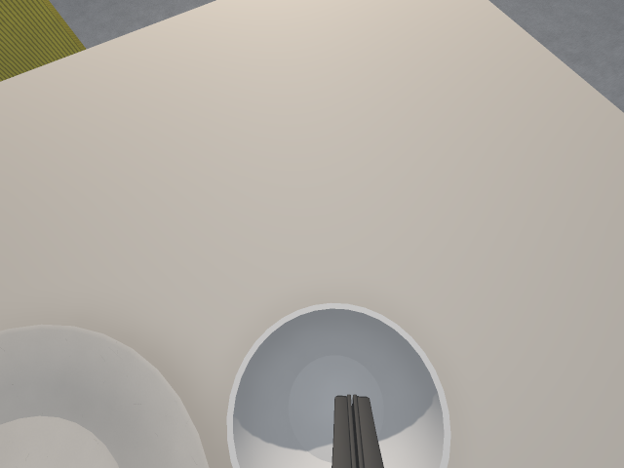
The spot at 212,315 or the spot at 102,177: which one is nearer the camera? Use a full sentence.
The spot at 212,315 and the spot at 102,177 differ in depth, and the closer of them is the spot at 212,315.

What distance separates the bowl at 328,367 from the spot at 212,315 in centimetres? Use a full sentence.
The distance from the bowl at 328,367 to the spot at 212,315 is 8.4 centimetres.

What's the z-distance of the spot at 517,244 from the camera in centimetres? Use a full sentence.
Relative to the camera, the spot at 517,244 sits at a depth of 22.4 centimetres.

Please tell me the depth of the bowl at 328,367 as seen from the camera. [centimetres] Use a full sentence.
Relative to the camera, the bowl at 328,367 sits at a depth of 19.8 centimetres.

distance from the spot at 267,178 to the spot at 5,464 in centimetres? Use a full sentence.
The estimated distance from the spot at 5,464 to the spot at 267,178 is 23.8 centimetres.

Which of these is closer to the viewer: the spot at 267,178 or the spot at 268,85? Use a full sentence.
Comparing how far the spot at 267,178 and the spot at 268,85 are from the camera, the nearer is the spot at 267,178.

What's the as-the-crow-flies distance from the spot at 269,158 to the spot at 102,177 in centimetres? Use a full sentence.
From the spot at 269,158 to the spot at 102,177 it is 13.9 centimetres.

